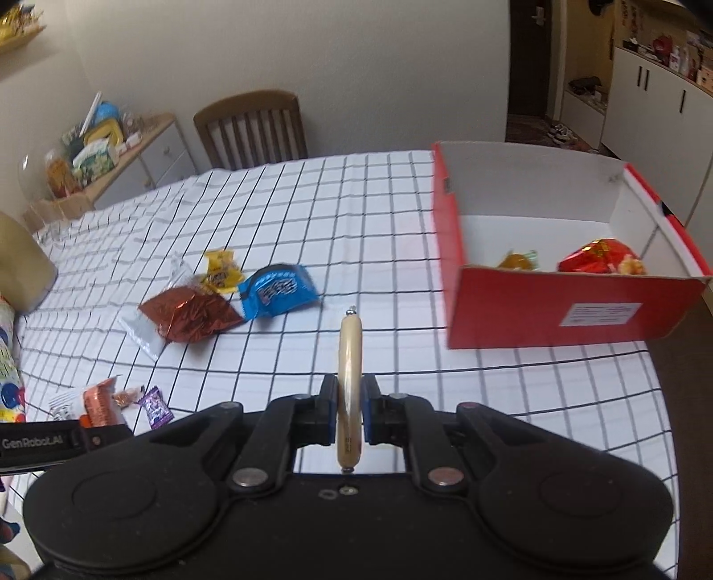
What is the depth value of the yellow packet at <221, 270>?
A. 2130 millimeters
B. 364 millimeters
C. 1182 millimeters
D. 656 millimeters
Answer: B. 364 millimeters
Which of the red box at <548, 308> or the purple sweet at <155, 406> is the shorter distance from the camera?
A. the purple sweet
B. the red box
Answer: B. the red box
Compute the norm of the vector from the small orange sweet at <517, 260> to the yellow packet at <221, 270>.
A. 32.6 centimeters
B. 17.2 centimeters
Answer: A. 32.6 centimeters
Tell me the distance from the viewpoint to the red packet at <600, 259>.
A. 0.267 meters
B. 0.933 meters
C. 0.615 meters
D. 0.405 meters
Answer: A. 0.267 meters
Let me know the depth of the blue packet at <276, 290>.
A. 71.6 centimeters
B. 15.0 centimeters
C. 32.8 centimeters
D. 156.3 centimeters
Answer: C. 32.8 centimeters
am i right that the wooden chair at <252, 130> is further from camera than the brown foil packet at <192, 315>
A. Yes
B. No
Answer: A. Yes
